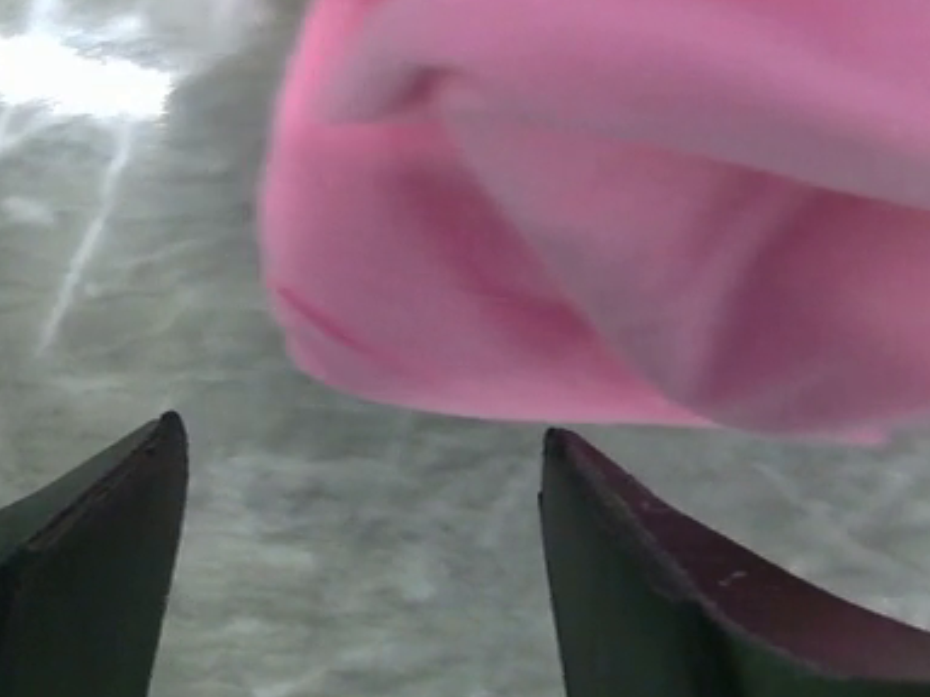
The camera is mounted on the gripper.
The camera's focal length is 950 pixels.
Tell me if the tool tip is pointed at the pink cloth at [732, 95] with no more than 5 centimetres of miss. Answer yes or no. no
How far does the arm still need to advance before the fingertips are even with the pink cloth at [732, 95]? approximately 3.8 centimetres
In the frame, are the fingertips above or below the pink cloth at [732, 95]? below
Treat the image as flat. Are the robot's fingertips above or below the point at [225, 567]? above
